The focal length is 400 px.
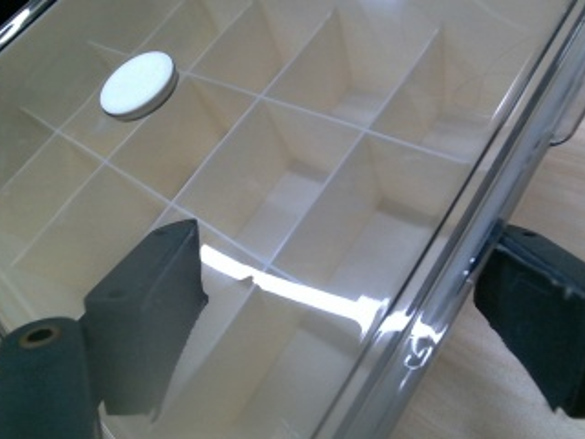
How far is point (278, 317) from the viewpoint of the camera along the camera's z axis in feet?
0.50

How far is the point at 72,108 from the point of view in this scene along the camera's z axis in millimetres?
278

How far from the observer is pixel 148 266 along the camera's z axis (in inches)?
3.03

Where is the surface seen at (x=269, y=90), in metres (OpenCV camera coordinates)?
(-0.010, -0.058, 0.180)

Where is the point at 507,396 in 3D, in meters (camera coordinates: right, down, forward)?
(0.074, 0.061, 0.134)

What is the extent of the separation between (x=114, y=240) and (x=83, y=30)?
0.15 m

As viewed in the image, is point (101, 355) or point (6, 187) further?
point (6, 187)

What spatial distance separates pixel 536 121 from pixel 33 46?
28.4cm

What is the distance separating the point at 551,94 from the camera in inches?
3.86

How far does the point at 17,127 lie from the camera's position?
10.11 inches

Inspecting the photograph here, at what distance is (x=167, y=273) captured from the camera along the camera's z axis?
0.252ft

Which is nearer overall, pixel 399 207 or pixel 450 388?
pixel 450 388

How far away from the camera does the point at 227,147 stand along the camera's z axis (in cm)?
17.3

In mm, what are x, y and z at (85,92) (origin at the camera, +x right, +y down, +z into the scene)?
(-145, -89, 280)

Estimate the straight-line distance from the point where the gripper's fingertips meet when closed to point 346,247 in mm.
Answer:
62

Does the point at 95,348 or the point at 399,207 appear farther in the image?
the point at 399,207

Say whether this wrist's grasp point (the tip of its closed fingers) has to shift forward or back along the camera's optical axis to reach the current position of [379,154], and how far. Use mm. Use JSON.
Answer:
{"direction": "forward", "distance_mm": 42}

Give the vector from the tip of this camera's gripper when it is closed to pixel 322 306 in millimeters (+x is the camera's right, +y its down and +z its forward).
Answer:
(1, 28, 56)

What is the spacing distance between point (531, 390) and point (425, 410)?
36 mm

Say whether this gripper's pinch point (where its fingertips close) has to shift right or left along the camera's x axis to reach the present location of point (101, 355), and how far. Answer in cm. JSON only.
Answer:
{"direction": "left", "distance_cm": 4.4}

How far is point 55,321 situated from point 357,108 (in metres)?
0.18

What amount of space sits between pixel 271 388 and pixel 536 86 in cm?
13.9

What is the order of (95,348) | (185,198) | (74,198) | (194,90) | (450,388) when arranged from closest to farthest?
1. (95,348)
2. (450,388)
3. (185,198)
4. (74,198)
5. (194,90)

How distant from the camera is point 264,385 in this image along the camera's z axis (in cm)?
16.3

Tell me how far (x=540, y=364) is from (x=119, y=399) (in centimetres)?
7.9

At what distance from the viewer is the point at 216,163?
172 mm

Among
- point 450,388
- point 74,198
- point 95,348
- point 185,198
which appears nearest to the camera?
point 95,348
